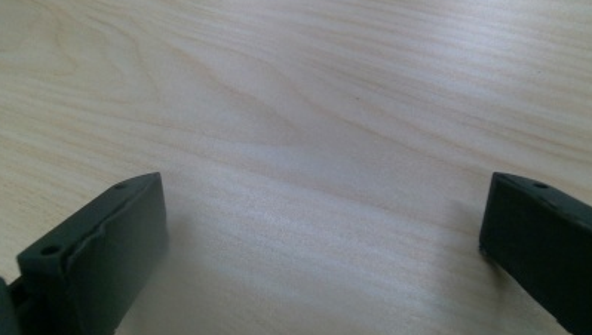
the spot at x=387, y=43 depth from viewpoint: 14.9 cm
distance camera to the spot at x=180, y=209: 11.9 cm
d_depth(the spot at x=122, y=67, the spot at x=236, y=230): 3.0 cm
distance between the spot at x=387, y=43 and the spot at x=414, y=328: 11.8 cm
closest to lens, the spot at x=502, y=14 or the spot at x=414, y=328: The spot at x=414, y=328
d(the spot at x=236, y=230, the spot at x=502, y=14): 16.1 cm
